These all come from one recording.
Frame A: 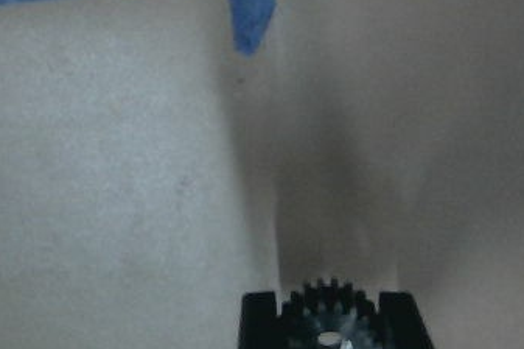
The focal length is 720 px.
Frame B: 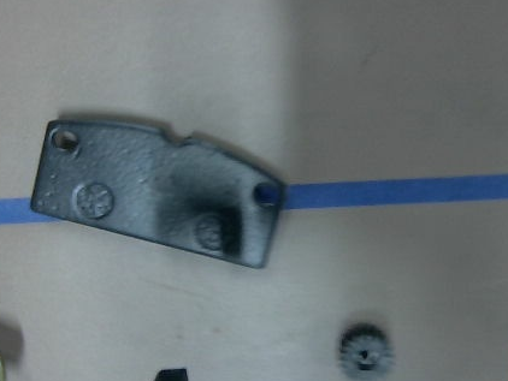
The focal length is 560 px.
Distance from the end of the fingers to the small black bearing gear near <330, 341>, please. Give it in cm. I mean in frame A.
About 1.8 cm
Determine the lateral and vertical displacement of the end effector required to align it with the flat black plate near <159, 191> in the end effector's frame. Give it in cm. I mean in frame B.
6.9 cm left, 4.7 cm up
